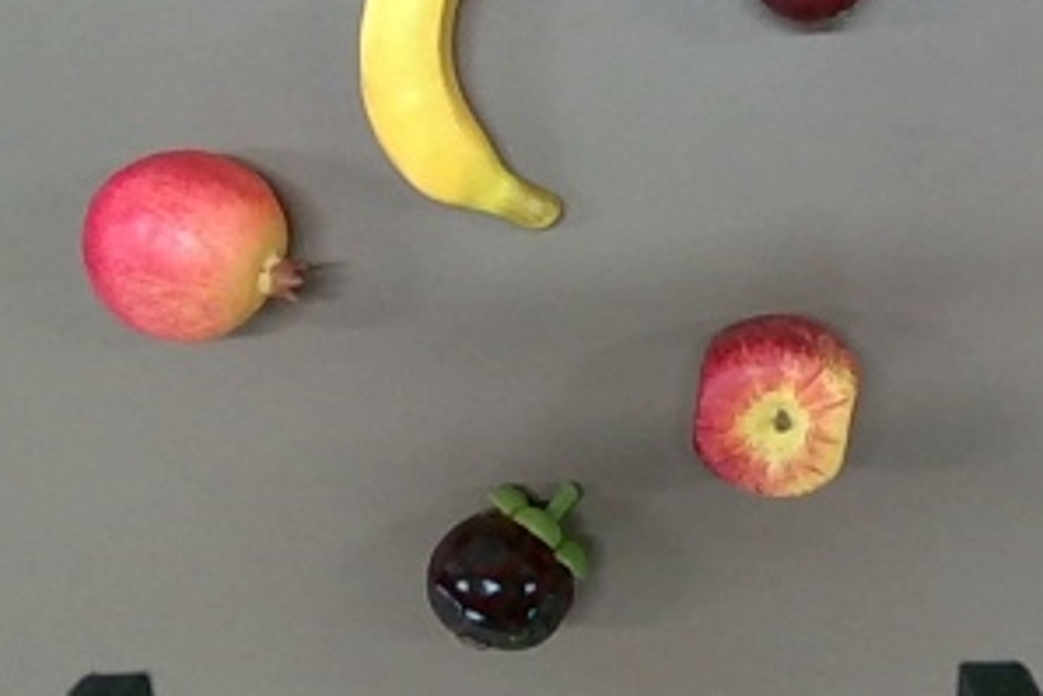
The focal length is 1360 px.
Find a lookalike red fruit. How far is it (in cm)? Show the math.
Pixel: (190, 243)
Edge pixels: (88, 279), (284, 214)
Apparent span = sqrt((284 - 88)^2 + (279 - 214)^2) = 206 px
Actual span ≈ 7.8 cm
Depth = focal length * actual span / apparent span = 1360 * 7.8 / 206 = 51.5 cm
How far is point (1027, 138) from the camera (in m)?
0.554
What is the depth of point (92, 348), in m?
0.599
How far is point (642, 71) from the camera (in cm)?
56.1
